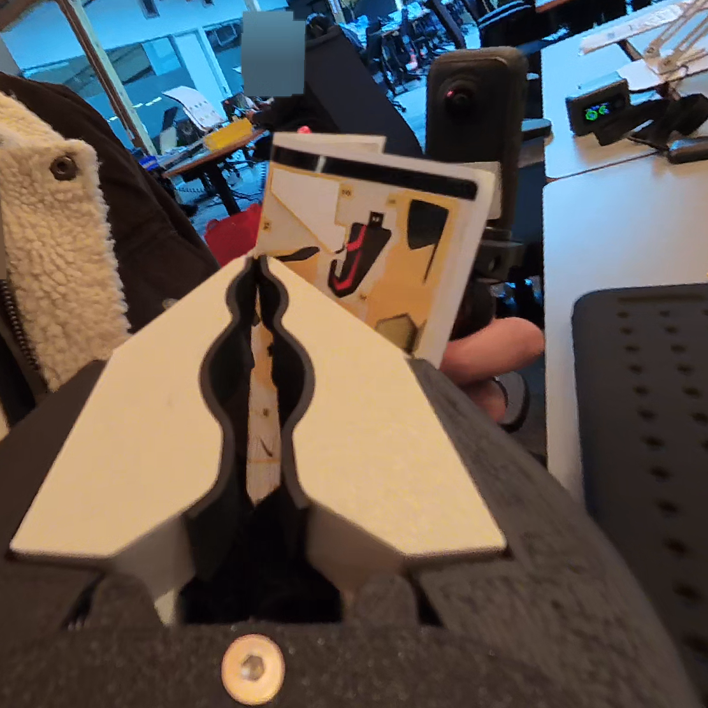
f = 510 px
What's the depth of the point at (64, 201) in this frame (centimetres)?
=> 24.6 centimeters from the camera.
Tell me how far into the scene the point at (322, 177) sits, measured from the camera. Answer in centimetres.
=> It's 13.9 centimeters away.
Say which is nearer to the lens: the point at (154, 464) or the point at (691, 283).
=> Should be the point at (154, 464).
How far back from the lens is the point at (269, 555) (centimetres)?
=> Roughly 23.8 centimeters from the viewpoint.
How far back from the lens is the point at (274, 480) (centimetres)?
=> Looks like 15.0 centimeters.
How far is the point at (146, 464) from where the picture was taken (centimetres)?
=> Roughly 7.2 centimeters.
